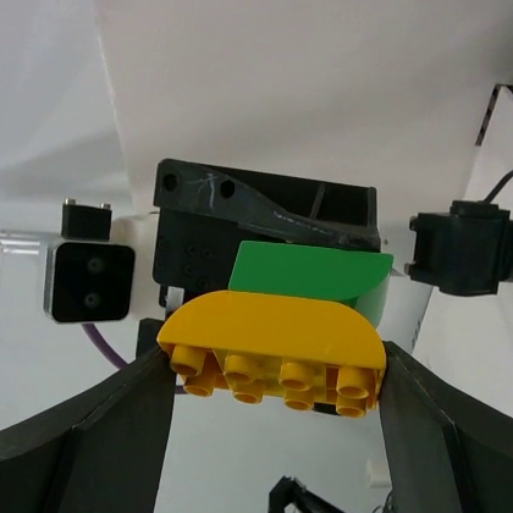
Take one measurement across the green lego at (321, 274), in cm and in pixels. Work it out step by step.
Physical size ≈ 4.9 cm
Edges: (237, 254), (386, 291)
Size in the image = sqrt((386 - 237)^2 + (291 - 254)^2) = 154 px
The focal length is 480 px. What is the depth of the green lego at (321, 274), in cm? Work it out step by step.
Distance from the camera = focal length * physical size / size in the image = 480 * 4.9 / 154 = 15.3 cm
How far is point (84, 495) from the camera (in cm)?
8.3
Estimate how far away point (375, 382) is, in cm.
13.2
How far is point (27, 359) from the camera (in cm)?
101.1
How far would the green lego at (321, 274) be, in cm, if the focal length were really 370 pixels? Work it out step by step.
Distance from the camera = focal length * physical size / size in the image = 370 * 4.9 / 154 = 11.8 cm
